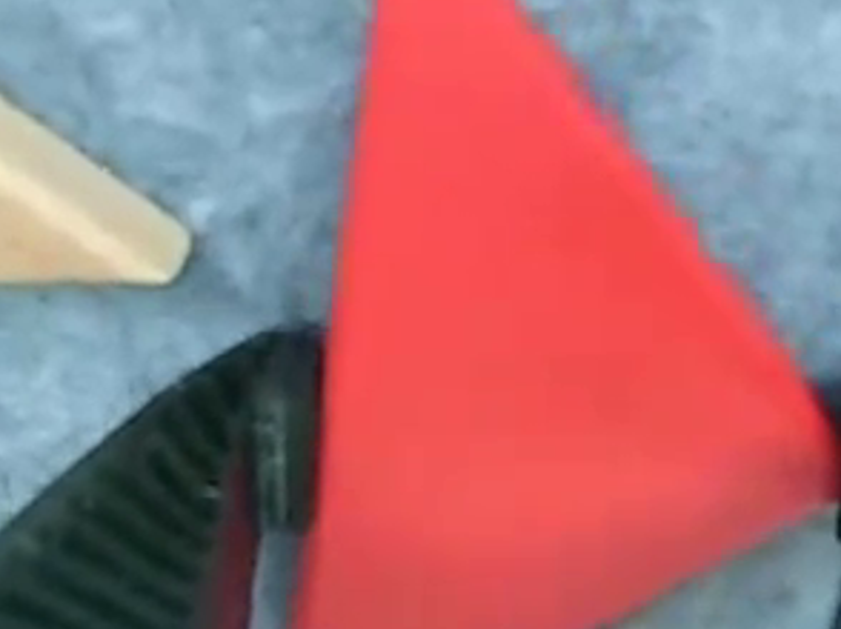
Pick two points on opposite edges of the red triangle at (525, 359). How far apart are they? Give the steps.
True size ≈ 4.1 cm
Edge pixels: (332, 334), (814, 397)
Size in pixels = sqrt((814 - 332)^2 + (397 - 334)^2) = 486 px
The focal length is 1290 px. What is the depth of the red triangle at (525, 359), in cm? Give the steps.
Distance from the camera = focal length * true size / size in pixels = 1290 * 4.1 / 486 = 10.9 cm
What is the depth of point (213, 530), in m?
0.095
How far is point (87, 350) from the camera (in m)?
0.117
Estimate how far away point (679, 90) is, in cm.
10.4
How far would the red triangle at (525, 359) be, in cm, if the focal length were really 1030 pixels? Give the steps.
Distance from the camera = focal length * true size / size in pixels = 1030 * 4.1 / 486 = 8.7 cm
